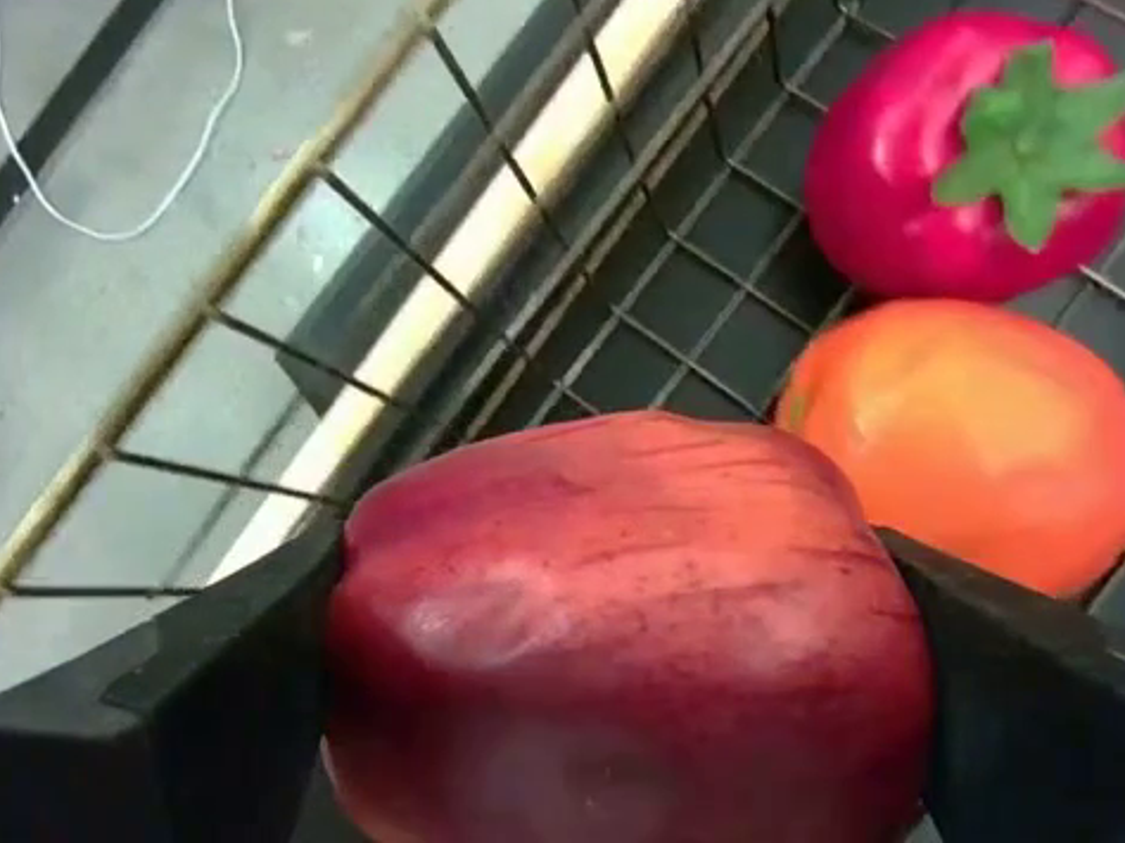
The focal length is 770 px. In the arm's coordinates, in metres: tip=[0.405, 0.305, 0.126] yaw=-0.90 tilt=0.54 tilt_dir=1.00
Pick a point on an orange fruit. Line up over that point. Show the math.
Orange fruit: pixel (969, 414)
Where the gripper would land: (602, 557)
Gap right in the picture: about 0.067 m
Gap up in the picture: about 0.027 m
Picture right, in the arm's axes = (cos(yaw), sin(yaw)) = (cos(-0.90), sin(-0.90)) = (0.622, -0.783)
Picture up, in the arm's axes = (-sin(yaw), cos(yaw)) = (0.783, 0.622)
Move = gap right * picture right + gap up * picture up = 0.067 * (0.622, -0.783) + 0.027 * (0.783, 0.622) = (0.063, -0.036) m
Goal = tip + move = (0.405, 0.305) + (0.063, -0.036) = (0.468, 0.269) m
Distance to move = sqrt(0.063^2 + (-0.036)^2) = 0.073 m
Lined up before moving (within 0.02 m)? 0.073 >= 0.02, so no
